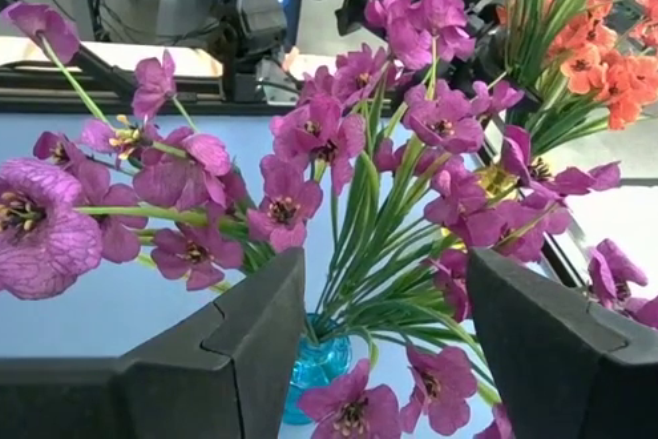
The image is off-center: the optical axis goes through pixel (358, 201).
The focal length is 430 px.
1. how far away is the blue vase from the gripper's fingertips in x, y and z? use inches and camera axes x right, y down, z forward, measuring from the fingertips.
(-1.4, 4.2, 8.6)
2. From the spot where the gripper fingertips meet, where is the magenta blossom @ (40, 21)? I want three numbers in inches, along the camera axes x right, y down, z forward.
(-6.3, -4.0, 3.7)
